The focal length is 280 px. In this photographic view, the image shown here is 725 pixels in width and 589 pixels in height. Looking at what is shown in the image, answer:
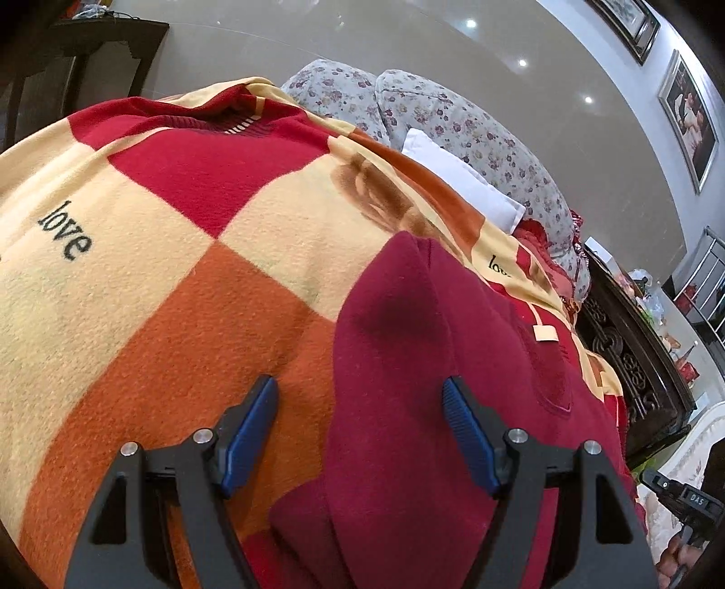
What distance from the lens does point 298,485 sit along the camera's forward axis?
0.091 metres

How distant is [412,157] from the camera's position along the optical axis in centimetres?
63.8

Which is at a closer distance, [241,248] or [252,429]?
[252,429]

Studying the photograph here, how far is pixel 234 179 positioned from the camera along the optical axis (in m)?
0.149

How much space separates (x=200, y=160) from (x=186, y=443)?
17.0cm

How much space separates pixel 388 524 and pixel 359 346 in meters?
0.072

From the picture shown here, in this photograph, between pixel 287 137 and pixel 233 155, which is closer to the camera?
pixel 233 155

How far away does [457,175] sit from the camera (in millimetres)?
651

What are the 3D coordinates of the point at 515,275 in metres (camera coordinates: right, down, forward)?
(0.256, -0.049, 0.408)

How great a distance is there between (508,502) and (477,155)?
863 mm

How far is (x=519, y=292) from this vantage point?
39.1 cm

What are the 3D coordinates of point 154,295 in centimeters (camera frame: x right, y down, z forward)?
(-8.7, -0.4, 9.4)

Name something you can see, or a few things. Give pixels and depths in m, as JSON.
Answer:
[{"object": "checked blanket", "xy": [136, 295], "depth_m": 0.089}]

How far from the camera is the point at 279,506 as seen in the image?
3.25 inches

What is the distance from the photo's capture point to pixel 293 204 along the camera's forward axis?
0.157 meters

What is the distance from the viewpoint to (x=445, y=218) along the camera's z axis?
38.4cm

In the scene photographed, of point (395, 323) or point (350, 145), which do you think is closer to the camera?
point (395, 323)

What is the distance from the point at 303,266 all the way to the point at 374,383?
0.071 metres
